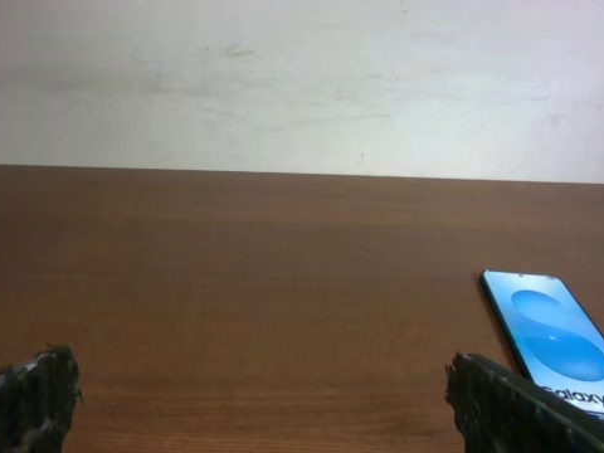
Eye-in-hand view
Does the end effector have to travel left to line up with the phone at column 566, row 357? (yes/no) No
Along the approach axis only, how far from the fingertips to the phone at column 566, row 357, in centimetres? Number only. 17
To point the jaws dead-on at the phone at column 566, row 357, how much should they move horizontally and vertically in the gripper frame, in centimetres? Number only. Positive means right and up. [23, -16]
